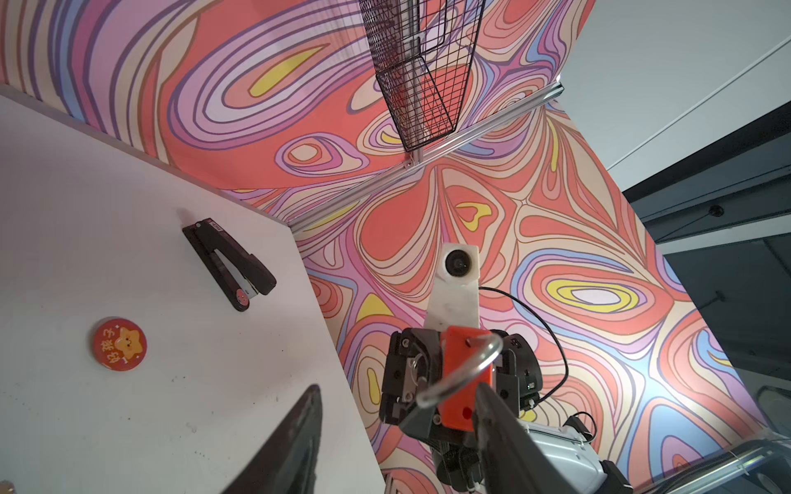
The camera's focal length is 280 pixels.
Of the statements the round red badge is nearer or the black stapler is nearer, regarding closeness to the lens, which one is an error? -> the black stapler is nearer
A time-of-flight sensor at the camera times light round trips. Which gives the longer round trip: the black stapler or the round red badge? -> the black stapler
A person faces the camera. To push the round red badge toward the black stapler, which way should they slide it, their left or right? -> left
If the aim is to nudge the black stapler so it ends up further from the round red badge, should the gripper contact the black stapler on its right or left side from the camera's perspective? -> left
